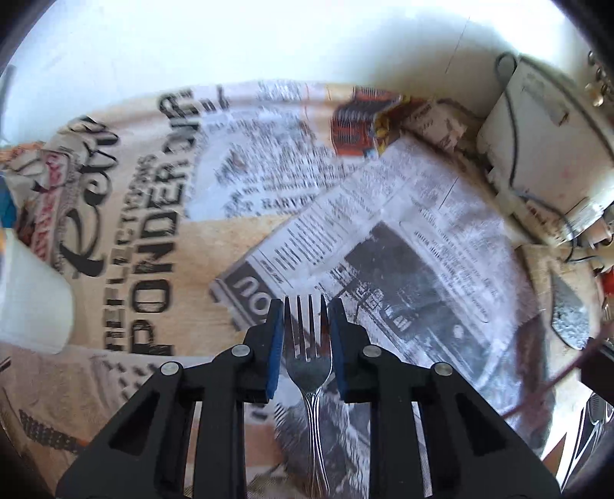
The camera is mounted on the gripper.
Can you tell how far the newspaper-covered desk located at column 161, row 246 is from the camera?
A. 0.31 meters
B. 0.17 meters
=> B
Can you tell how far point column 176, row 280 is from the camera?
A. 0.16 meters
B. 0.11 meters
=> A
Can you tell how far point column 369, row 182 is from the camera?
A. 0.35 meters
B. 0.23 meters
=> B
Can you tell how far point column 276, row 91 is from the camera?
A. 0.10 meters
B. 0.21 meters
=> B
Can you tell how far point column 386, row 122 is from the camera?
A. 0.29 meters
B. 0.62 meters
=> A
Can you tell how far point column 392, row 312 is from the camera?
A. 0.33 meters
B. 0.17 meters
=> B
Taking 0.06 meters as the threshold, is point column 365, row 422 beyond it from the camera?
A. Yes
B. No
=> A
